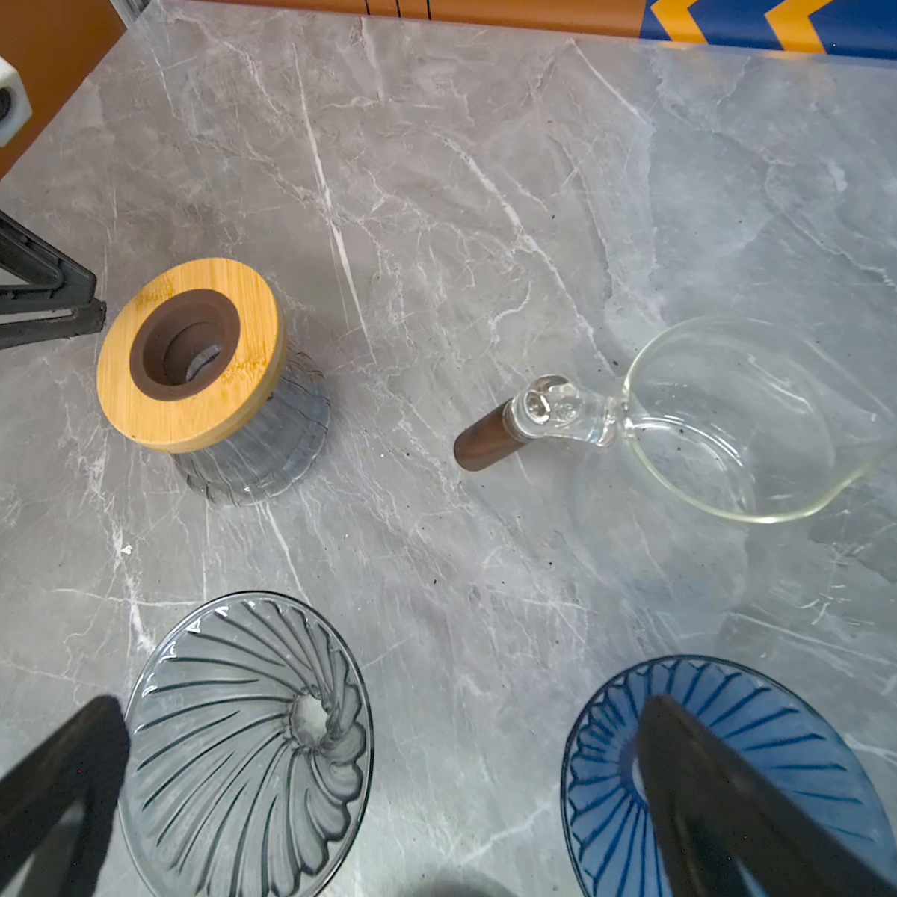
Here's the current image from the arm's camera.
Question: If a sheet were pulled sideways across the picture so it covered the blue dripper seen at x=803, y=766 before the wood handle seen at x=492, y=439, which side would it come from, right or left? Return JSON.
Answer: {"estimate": "right"}

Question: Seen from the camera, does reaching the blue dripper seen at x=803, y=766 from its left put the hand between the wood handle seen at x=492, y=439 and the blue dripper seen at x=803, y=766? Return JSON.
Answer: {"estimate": "yes"}

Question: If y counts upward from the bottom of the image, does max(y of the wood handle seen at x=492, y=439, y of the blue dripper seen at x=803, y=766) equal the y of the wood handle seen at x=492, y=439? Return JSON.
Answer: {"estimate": "yes"}

